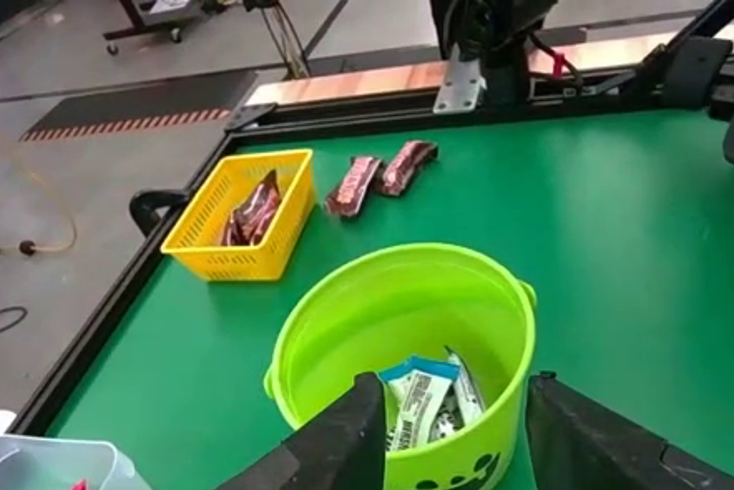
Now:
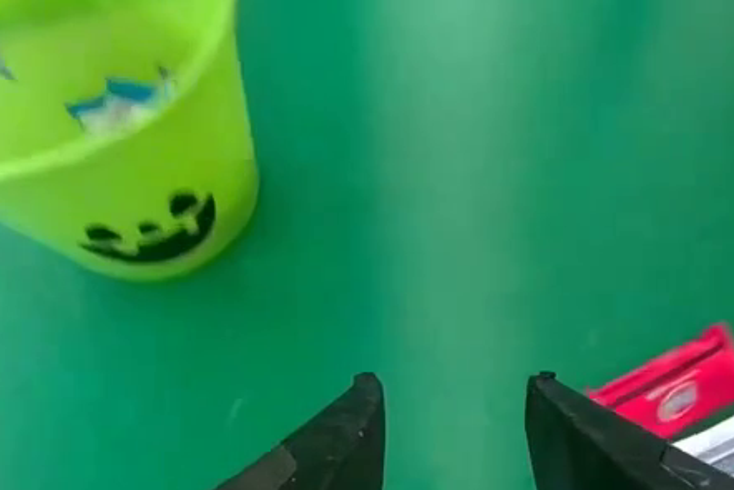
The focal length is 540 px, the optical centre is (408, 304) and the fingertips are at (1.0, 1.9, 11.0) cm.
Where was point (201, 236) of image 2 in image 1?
[484, 481]
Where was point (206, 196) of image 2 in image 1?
[496, 454]
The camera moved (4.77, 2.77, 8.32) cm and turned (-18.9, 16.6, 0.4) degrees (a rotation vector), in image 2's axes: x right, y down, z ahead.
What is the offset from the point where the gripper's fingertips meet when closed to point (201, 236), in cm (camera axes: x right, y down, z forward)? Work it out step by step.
In image 1: (484, 481)
Lens distortion: small
With the camera's turn undone = (484, 481) rotated by (18.9, -16.6, -0.4) degrees = (326, 296)
Disparity in x = 326 - 201 = 125 px
Pixels from centre = 326 - 408 = -82 px
Depth = (focal length × move right - pixels from centre × move ahead) / disparity = (540 × 4.77 - (-82) × 8.32) / 125 = (2575.8 - (-682.24)) / 125 = 3258.04 / 125 = 26.1 cm
Right of the camera = (x - centre x) × depth / focal length = (201 - 408) × 26.1 / 540 = -10.0 cm
Down from the camera = (y - centre y) × depth / focal length = (236 - 304) × 26.1 / 540 = -3.3 cm
From the fingertips = (right, down, depth) - fingertips = (-10.0, -3.3, 26.1) - (1.0, 1.9, 11.0) = (-11.0, -5.2, 15.1) cm
If I closed now, would that point be between the fingertips? no
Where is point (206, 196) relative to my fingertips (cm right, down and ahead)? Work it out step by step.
In image 1: (496, 454)
Lens distortion: small
With the camera's turn undone = (496, 454) rotated by (18.9, -16.6, -0.4) degrees = (337, 271)
Disparity in x = 337 - 206 = 131 px
Pixels from centre = 337 - 408 = -71 px
Depth = (focal length × move right - pixels from centre × move ahead) / disparity = (540 × 4.77 - (-71) × 8.32) / 131 = (2575.8 - (-590.72)) / 131 = 3166.52 / 131 = 24.2 cm
Right of the camera = (x - centre x) × depth / focal length = (206 - 408) × 24.2 / 540 = -9.1 cm
Down from the camera = (y - centre y) × depth / focal length = (196 - 304) × 24.2 / 540 = -4.8 cm
From the fingertips = (right, down, depth) - fingertips = (-9.1, -4.8, 24.2) - (1.0, 1.9, 11.0) = (-10.1, -6.7, 13.2) cm
If I closed now, would that point be between the fingertips? no
